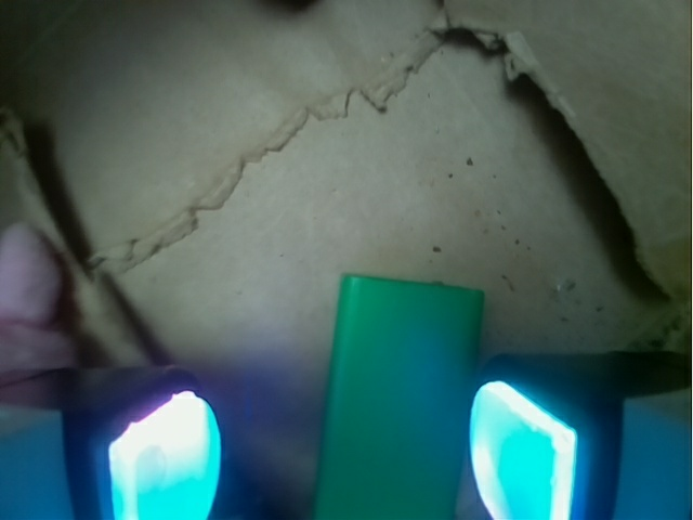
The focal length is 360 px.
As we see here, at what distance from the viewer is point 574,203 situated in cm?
8.6

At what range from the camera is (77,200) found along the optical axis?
84 mm

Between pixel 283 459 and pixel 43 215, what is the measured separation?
81mm

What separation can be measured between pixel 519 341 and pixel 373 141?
0.201 feet

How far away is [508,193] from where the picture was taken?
87mm

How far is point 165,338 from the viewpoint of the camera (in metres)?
0.086

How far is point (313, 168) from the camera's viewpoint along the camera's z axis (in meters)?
0.086

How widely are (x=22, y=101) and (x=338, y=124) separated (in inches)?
3.25

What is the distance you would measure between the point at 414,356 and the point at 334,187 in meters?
0.043

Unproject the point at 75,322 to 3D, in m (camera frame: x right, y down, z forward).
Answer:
(-0.059, 0.013, 0.079)

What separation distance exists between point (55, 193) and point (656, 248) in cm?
14.0

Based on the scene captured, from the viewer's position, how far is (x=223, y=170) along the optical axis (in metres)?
0.086

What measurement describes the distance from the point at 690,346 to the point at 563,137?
6.5 cm

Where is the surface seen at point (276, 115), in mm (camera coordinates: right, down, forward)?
(-13, -36, 85)

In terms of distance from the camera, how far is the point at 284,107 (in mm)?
85

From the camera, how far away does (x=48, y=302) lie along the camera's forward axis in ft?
0.241

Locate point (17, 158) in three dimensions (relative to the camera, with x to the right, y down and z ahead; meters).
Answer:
(-0.072, -0.025, 0.076)

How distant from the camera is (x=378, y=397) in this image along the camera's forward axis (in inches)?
2.89
